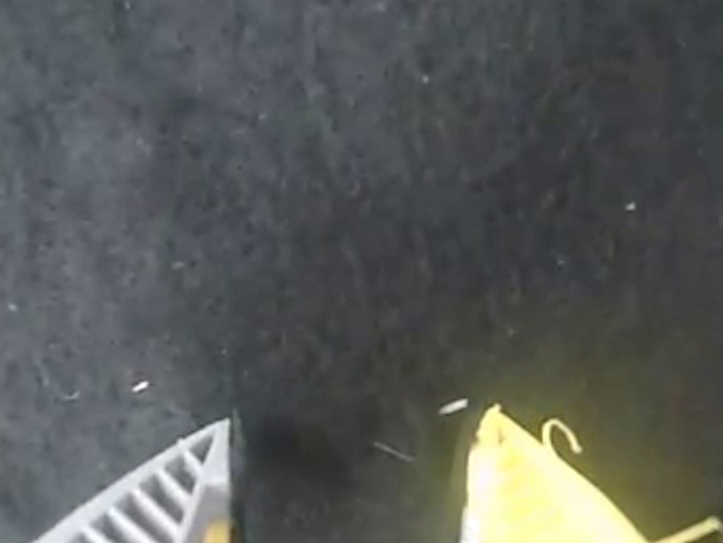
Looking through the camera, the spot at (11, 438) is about 5 inches away.
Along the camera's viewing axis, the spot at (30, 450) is 5 inches out.
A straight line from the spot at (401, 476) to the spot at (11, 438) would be 2 inches long.
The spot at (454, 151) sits 5 inches from the camera.
